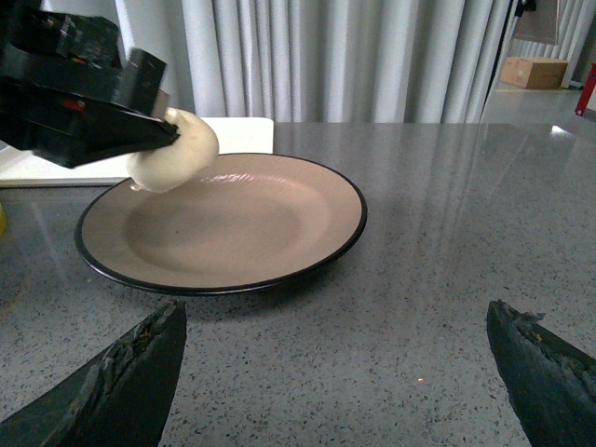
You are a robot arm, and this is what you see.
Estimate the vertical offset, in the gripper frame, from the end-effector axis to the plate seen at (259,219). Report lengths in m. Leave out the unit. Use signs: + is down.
0.09
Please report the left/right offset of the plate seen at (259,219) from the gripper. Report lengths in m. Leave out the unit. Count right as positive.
-0.04
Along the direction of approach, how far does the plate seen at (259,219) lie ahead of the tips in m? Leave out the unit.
0.22
